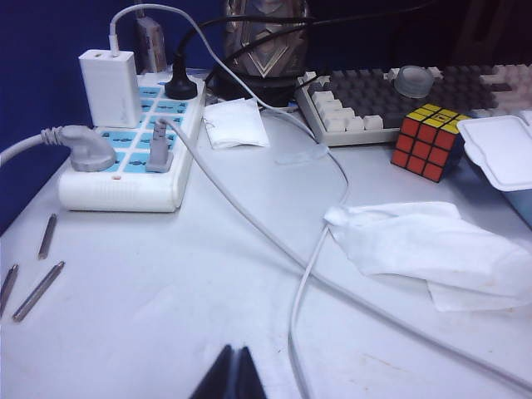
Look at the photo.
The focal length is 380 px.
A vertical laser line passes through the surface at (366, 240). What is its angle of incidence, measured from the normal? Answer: 0 degrees
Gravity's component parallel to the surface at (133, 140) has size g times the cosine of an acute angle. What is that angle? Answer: 89 degrees
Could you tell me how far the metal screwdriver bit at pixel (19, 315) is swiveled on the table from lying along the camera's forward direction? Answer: 6 degrees
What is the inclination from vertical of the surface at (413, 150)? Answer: 3 degrees
